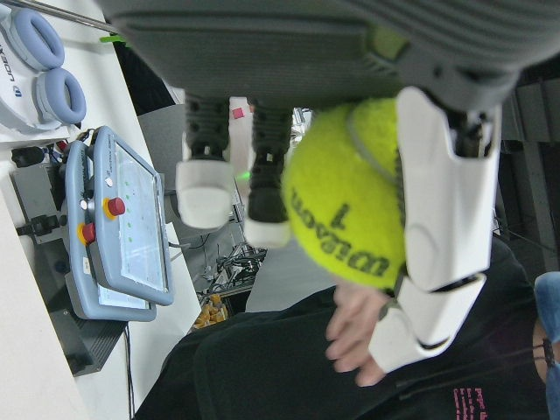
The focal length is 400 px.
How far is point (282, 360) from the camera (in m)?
0.775
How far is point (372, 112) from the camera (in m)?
0.102
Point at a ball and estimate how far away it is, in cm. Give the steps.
Location: (341, 178)
Edge pixels: (336, 108), (348, 280)
Span in the image = √((348 − 336)² + (280 − 108)²) = 172 px
Actual span ≈ 5.0 cm
Distance = focal length × actual span / span in the image = 400 × 5.0 / 172 = 11.6 cm
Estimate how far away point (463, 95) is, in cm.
7.1
